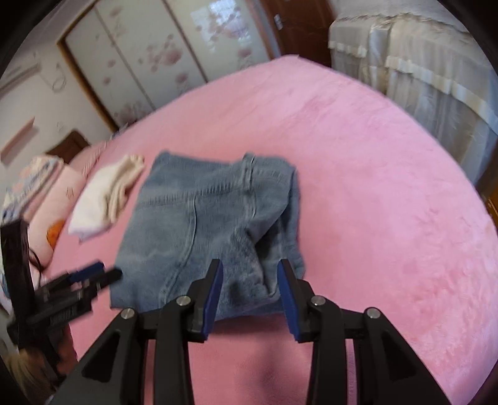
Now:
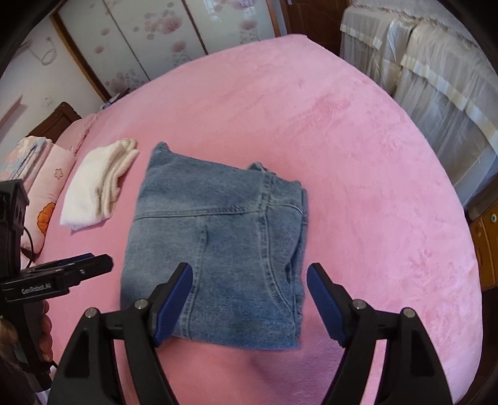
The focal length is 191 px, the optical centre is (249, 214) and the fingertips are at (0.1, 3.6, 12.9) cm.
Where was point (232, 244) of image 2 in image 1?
[220, 220]
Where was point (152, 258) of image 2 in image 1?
[143, 241]
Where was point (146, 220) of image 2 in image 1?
[141, 208]
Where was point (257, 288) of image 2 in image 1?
[242, 255]
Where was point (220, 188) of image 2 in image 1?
[211, 174]
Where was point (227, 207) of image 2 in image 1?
[214, 186]
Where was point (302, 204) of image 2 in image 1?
[291, 179]
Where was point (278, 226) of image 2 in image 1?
[263, 196]
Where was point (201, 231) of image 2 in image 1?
[191, 213]
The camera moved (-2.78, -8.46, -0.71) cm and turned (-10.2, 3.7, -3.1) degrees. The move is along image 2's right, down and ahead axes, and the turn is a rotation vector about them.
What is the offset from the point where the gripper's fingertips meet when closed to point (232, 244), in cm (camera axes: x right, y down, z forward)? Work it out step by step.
Match in image 1: (220, 220)
Lens distortion: small
Without the rotation = (220, 220) rotated by (10.2, -3.7, 3.1) degrees = (207, 184)
Parallax in y = 184 − 244 = -60 px
Pixels from centre = 184 − 214 = -30 px
Depth = (focal length × move down − pixels from centre × move ahead) ÷ parallax = (191 × (-8.46) − (-30) × (-0.71)) ÷ (-60) = (-1615.86 − 21.3) ÷ (-60) = -1637.16 ÷ (-60) = 27.3 cm
Right of the camera = (x − centre x) × depth ÷ focal length = (232 − 249) × 27.3 ÷ 191 = -2.4 cm
Down from the camera = (y − centre y) × depth ÷ focal length = (244 − 214) × 27.3 ÷ 191 = 4.3 cm
Offset = (right, down, depth) − fingertips = (-2.4, 4.3, 27.3) − (0.1, 3.6, 12.9) = (-2.5, 0.7, 14.4) cm
If I closed now, would that point be between the fingertips? no
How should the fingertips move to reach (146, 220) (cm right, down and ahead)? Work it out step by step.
Match in image 1: (141, 208)
Lens distortion: noticeable, but triangulation still works here
Without the rotation = (141, 208) rotated by (10.2, -3.7, 3.1) degrees = (123, 166)
Parallax in y = 166 − 220 = -54 px
Pixels from centre = 166 − 214 = -48 px
Depth = (focal length × move down − pixels from centre × move ahead) ÷ parallax = (191 × (-8.46) − (-48) × (-0.71)) ÷ (-54) = (-1615.86 − 34.08) ÷ (-54) = -1649.94 ÷ (-54) = 30.6 cm
Right of the camera ≈ -18.5 cm
Down from the camera ≈ 1.0 cm
Offset = (right, down, depth) − fingertips = (-18.5, 1.0, 30.6) − (0.1, 3.6, 12.9) = (-18.6, -2.6, 17.7) cm
If I closed now, would that point be between the fingertips? no
